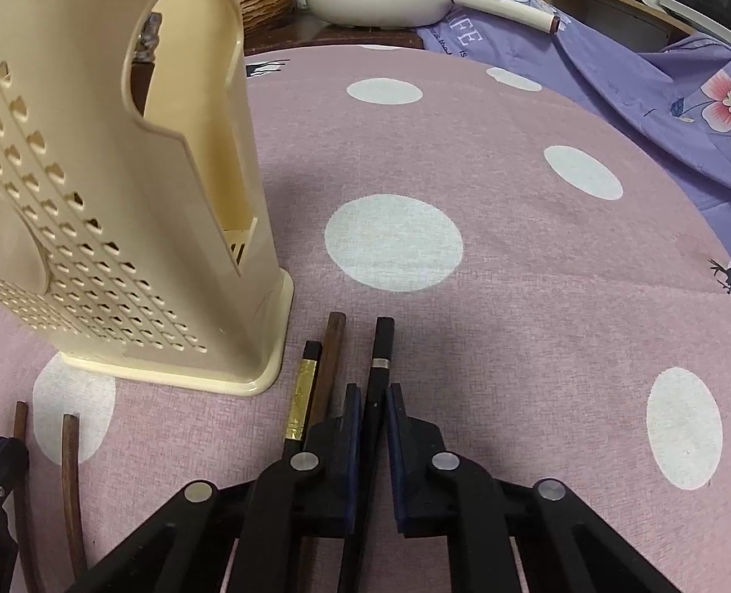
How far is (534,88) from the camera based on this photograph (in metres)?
0.326

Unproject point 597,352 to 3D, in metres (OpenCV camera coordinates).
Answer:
(0.111, 0.026, 0.138)

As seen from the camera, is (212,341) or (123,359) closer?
(212,341)

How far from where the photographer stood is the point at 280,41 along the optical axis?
17.35 inches

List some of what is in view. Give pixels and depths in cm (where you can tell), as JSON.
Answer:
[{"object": "purple floral cloth", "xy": [709, 128]}, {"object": "gold band", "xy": [301, 398]}, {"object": "brown chopstick", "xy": [331, 358], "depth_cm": 13.4}, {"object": "silver band", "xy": [380, 363]}]

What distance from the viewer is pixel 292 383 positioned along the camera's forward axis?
13.4cm

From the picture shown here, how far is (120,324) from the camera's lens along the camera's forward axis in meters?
0.090

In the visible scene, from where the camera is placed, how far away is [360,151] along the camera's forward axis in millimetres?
226

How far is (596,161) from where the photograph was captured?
0.235m

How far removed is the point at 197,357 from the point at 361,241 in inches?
3.96

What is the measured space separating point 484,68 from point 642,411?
417 mm

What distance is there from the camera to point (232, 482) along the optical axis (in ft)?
0.361

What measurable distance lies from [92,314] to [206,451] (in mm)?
68

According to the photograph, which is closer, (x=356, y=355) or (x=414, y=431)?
(x=414, y=431)

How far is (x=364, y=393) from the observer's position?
13.0 centimetres

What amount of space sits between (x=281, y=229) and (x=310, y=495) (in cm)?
14.4

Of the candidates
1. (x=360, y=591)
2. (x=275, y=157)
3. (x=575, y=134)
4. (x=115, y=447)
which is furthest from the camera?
(x=575, y=134)

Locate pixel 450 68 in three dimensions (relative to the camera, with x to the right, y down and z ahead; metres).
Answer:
(0.101, -0.273, 0.341)
